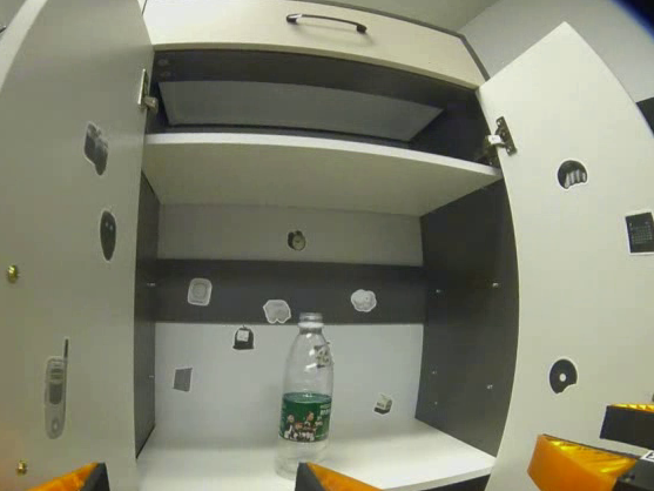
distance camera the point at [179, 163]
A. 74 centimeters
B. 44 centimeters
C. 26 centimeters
B
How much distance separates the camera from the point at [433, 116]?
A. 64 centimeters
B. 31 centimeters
A
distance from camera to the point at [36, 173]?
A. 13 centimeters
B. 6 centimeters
A
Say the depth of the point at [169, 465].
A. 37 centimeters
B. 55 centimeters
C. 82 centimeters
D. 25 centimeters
A
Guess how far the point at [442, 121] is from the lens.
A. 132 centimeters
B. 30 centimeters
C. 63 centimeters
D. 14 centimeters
C
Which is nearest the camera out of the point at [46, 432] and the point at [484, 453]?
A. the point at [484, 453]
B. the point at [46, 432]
B
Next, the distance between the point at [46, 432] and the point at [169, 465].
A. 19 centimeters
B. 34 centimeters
B
